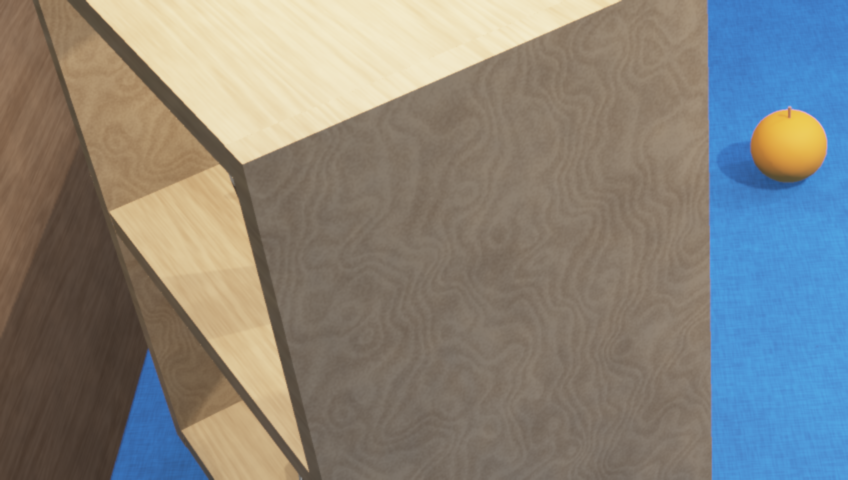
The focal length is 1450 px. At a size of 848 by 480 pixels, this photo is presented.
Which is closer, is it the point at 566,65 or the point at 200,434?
the point at 566,65

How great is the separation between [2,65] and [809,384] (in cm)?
88.7

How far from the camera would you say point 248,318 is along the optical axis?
83.5 centimetres

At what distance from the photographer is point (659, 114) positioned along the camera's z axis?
71.1cm

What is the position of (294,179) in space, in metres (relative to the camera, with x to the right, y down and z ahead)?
(-0.055, -0.026, 0.613)

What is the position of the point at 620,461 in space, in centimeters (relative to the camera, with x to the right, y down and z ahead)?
(11.3, 12.8, 83.6)

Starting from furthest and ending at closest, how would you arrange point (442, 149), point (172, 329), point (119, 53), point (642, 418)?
point (172, 329) → point (642, 418) → point (119, 53) → point (442, 149)

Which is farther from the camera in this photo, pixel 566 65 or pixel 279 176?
pixel 566 65

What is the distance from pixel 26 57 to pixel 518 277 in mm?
988

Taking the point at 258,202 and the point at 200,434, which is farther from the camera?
the point at 200,434

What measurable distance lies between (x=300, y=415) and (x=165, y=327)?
33.7 cm

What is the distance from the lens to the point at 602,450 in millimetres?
821

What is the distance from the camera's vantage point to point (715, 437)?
1.013 m

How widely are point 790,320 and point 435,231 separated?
51.0cm

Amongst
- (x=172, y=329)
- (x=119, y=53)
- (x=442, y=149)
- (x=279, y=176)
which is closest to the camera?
(x=279, y=176)

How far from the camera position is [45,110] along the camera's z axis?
1599mm

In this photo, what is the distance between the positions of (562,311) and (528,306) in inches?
0.96

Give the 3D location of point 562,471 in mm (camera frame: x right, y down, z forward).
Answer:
(78, 130, 811)

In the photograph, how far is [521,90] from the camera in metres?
0.656

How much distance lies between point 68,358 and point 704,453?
92.9 cm

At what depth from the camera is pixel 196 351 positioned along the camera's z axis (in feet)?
3.390

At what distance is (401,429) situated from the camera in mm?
725

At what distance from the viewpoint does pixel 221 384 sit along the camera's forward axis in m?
1.061
